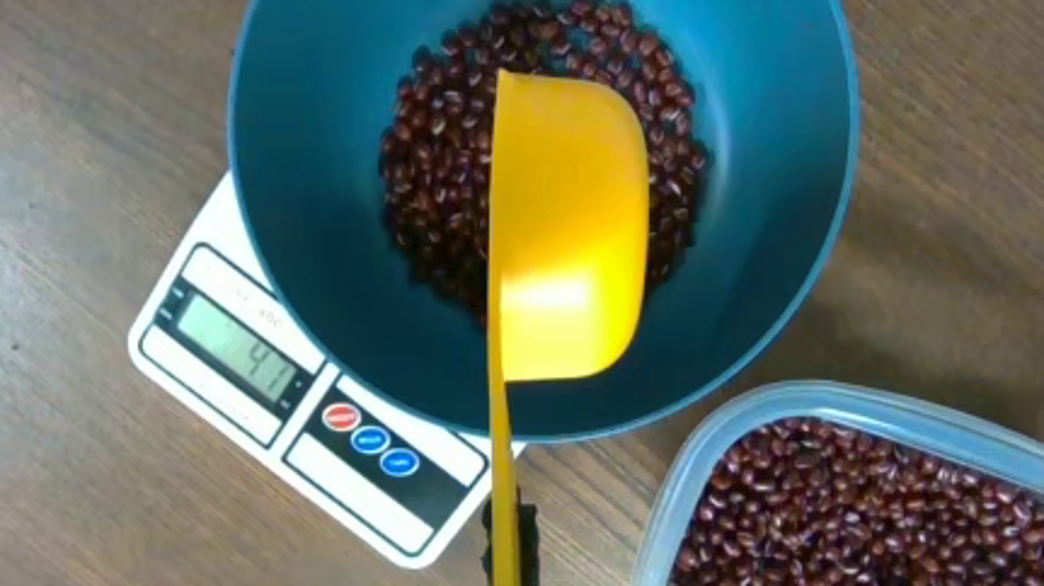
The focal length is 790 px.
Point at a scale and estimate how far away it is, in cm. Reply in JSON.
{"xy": [391, 470], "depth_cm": 30.8}
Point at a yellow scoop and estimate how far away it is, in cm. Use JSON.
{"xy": [568, 153], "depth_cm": 13.6}
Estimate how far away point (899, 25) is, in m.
0.29
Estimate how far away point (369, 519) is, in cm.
31.4
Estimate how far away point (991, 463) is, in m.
0.24
